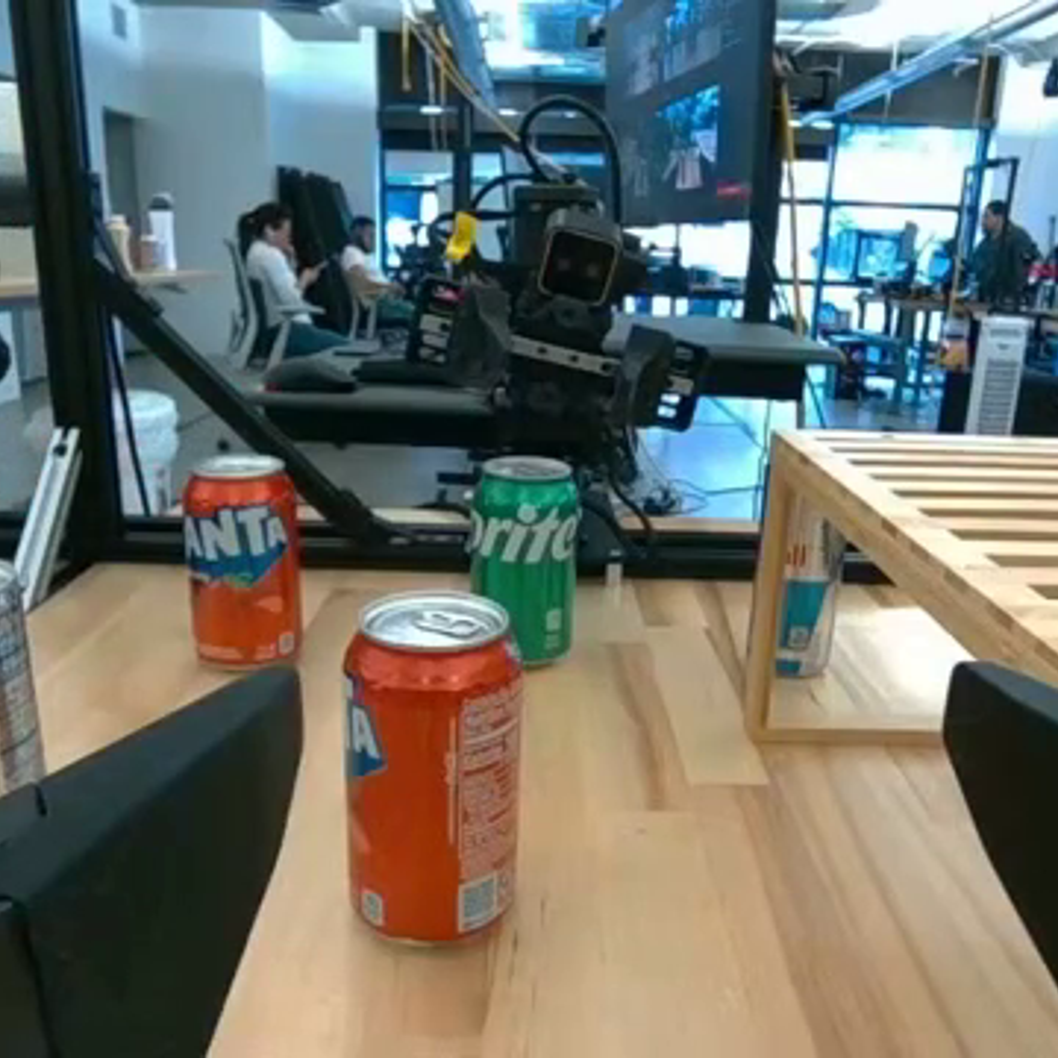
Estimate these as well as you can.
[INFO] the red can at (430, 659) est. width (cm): 6.0
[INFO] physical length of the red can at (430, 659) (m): 0.127
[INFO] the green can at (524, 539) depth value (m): 0.563
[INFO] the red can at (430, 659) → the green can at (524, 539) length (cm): 24.6
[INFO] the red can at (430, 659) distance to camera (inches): 12.7
